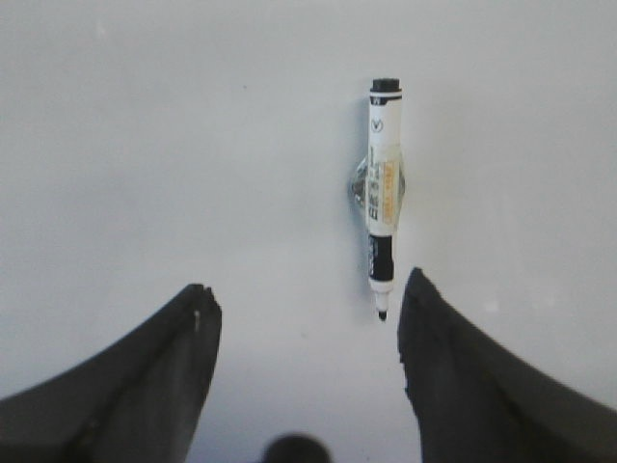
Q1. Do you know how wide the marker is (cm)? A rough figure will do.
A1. 2 centimetres or so.

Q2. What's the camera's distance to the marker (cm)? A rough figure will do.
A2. That's 24 centimetres.

